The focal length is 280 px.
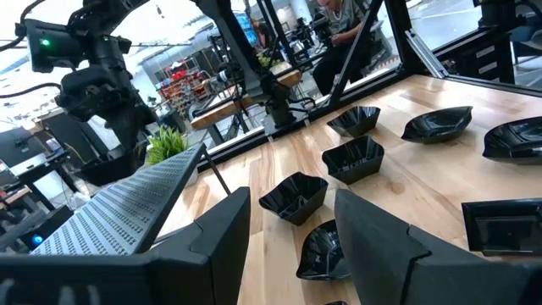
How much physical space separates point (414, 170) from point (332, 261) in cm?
17.6

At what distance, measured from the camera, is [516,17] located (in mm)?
577

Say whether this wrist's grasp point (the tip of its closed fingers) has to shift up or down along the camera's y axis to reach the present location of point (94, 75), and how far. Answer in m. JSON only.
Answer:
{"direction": "up", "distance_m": 0.131}

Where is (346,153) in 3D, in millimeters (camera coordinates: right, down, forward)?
(123, -2, 457)

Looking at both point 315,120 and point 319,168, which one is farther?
point 315,120

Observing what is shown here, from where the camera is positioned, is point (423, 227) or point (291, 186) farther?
point (291, 186)

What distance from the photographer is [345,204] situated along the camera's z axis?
0.09 m

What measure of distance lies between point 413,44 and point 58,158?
12.180ft

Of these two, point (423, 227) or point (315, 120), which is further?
point (315, 120)

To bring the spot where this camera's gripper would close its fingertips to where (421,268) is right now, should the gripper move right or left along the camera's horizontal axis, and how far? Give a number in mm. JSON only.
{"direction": "right", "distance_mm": 21}

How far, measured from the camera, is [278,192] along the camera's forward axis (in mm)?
435

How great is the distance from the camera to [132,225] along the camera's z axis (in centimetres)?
30.7

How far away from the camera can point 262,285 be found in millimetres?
312

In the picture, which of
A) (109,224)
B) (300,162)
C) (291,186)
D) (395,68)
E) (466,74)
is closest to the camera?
(109,224)

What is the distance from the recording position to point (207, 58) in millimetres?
3812

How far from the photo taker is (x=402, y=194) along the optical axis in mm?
340

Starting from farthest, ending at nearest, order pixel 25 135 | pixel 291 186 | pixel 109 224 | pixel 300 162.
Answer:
pixel 25 135 > pixel 300 162 > pixel 291 186 > pixel 109 224

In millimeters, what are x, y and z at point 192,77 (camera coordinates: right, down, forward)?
(-1128, -1086, 3843)

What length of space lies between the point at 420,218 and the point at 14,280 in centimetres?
33.1

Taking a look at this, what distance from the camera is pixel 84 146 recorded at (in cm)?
307.0

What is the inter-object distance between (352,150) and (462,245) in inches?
8.98

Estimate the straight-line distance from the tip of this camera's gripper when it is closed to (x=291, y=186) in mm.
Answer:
330

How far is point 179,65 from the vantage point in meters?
3.80

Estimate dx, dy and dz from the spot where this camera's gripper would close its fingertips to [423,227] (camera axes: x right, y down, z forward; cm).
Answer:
(14.7, 5.7, 17.6)

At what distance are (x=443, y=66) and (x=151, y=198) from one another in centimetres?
66.4

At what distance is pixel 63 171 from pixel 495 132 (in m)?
3.90

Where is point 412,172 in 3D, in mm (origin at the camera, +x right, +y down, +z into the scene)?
(189, 24, 369)
